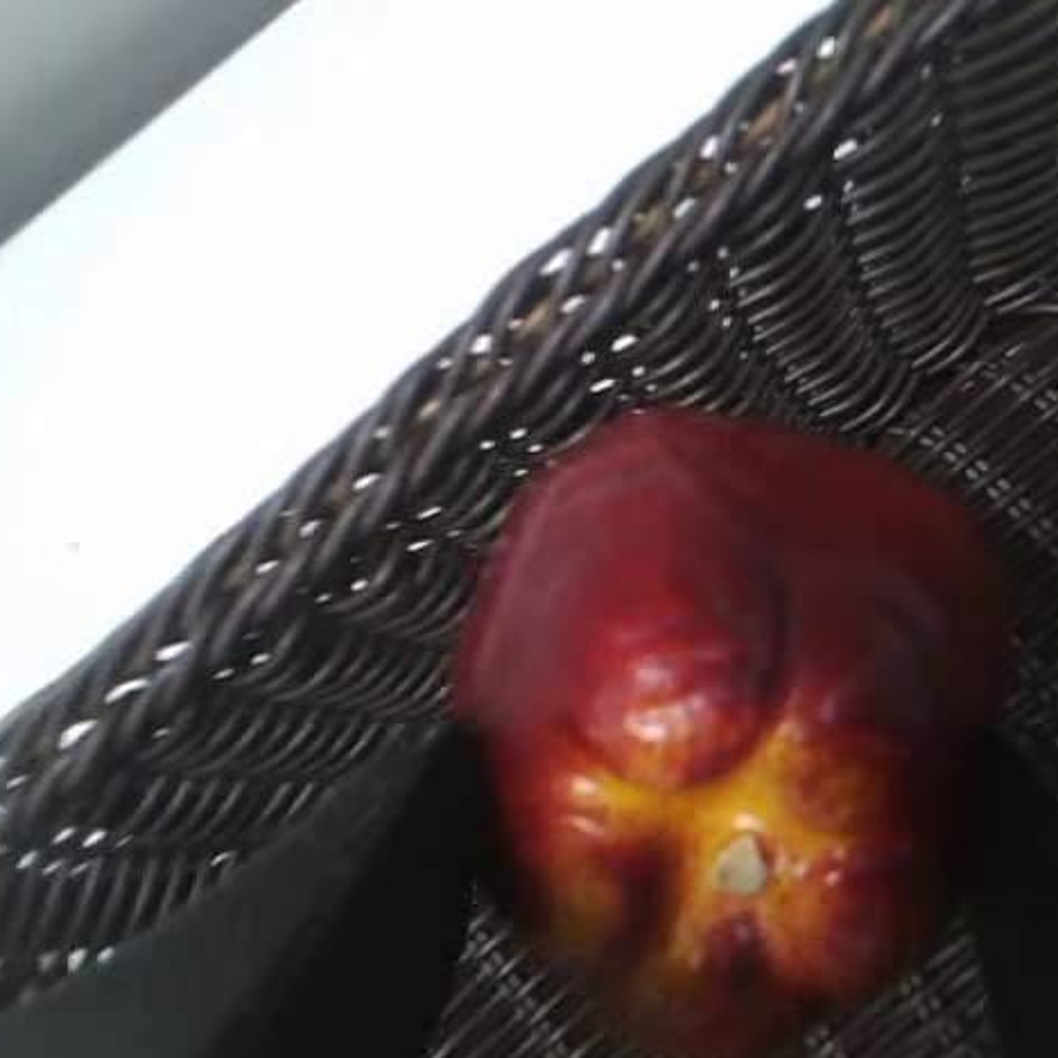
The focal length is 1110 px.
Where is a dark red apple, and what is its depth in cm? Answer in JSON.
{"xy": [729, 724], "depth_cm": 10.7}
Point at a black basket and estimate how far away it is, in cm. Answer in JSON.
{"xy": [426, 432], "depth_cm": 15.6}
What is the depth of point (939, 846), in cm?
11.3
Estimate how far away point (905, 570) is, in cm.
12.0
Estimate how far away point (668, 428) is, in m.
0.130
